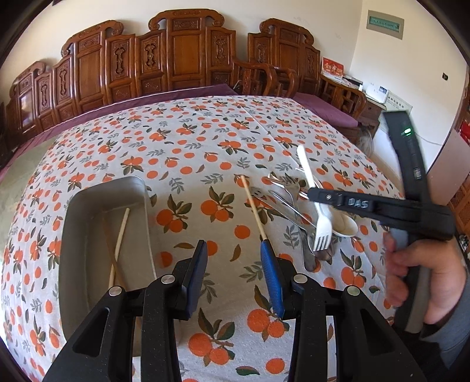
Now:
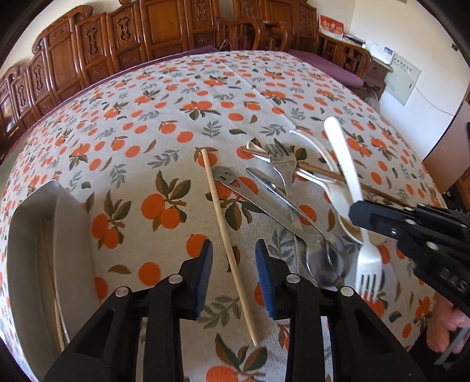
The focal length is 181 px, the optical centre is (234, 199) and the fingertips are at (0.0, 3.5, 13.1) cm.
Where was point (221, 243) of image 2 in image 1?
[256, 230]
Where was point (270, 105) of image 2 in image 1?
[281, 148]
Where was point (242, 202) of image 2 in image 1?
[267, 209]
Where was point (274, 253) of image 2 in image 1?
[288, 238]
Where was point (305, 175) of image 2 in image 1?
[305, 195]
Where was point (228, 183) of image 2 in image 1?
[260, 197]
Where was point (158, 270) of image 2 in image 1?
[216, 246]
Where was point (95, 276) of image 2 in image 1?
[160, 251]
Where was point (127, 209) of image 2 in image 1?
[189, 207]
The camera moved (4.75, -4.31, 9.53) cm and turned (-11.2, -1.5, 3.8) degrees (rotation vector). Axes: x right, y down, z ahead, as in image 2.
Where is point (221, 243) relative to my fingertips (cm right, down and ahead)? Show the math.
Match in image 1: (256, 230)
Lens distortion: small
With the camera's turn undone = (256, 230) rotated by (11.2, 1.5, -3.8) degrees = (261, 193)
Disparity in y = 193 - 243 = -50 px
Pixels from centre = 193 - 199 = -6 px
Depth = (focal length · move down - pixels from centre · move ahead) / disparity = (181 · (-4.31) - (-6) · 9.53) / (-50) = (-780.11 - (-57.18)) / (-50) = -722.93 / (-50) = 14.5 cm
Right of the camera = (x - centre x) · depth / focal length = (221 - 234) · 14.5 / 181 = -1.0 cm
Down from the camera = (y - centre y) · depth / focal length = (243 - 199) · 14.5 / 181 = 3.5 cm
From the fingertips = (right, down, depth) - fingertips = (-1.0, 3.5, 14.5) - (0.0, 3.5, 13.1) = (-1.0, 0.0, 1.4) cm
Between the fingers? maybe
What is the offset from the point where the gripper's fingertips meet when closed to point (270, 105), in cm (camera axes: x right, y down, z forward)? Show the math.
Match in image 1: (281, 148)
Lens distortion: large, but it mostly cancels out here
With the camera's turn undone = (281, 148) rotated by (11.2, 1.5, -3.8) degrees = (285, 103)
Disparity in x = 285 - 270 = 15 px
Pixels from centre = 285 - 234 = 51 px
Depth = (focal length · move right - pixels from centre · move ahead) / disparity = (181 · 4.75 - 51 · 9.53) / 15 = (859.75 - 486.03) / 15 = 373.72 / 15 = 24.9 cm
Right of the camera ≈ 5.6 cm
Down from the camera ≈ -14.7 cm
From the fingertips = (right, down, depth) - fingertips = (5.6, -14.7, 24.9) - (0.0, 3.5, 13.1) = (5.6, -18.2, 11.8) cm
Between the fingers? no
